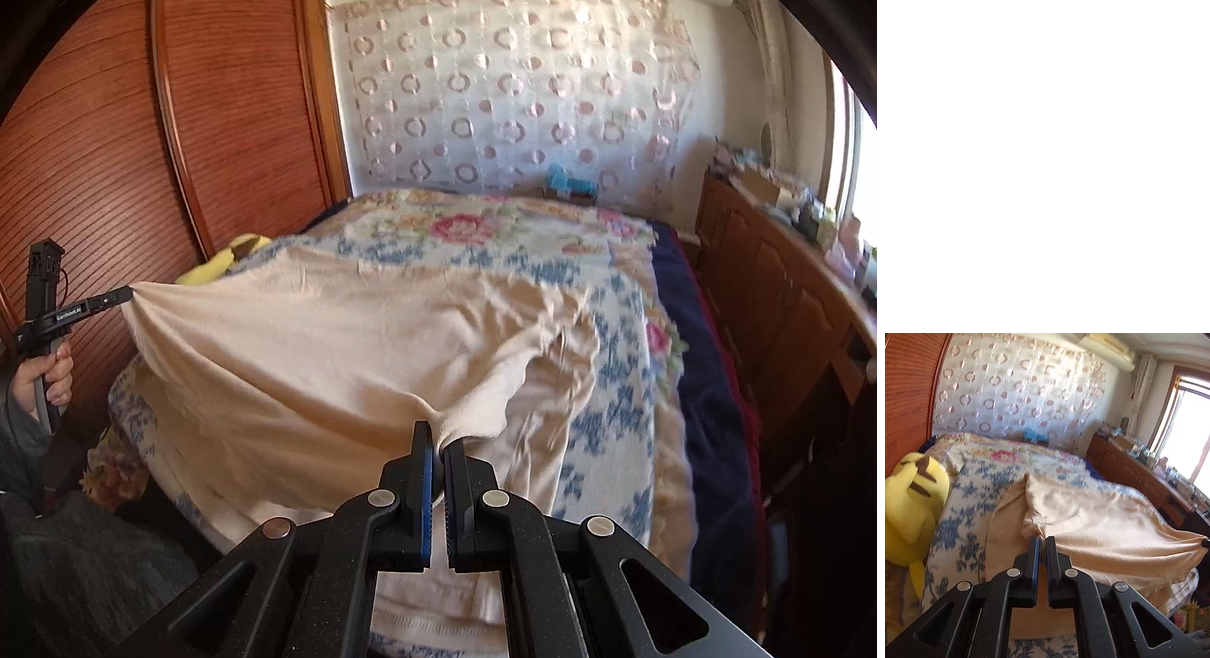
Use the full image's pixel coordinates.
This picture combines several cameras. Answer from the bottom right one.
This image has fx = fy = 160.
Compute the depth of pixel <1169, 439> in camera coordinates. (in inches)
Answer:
62.7 inches
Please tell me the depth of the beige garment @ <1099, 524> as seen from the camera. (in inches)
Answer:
12.8 inches
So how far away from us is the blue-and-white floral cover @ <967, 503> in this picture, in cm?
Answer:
27.2 centimeters
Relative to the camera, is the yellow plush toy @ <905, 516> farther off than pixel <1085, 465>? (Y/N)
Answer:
N
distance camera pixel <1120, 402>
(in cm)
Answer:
206.5 centimeters
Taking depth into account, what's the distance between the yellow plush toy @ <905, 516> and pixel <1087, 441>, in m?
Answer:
2.441 meters
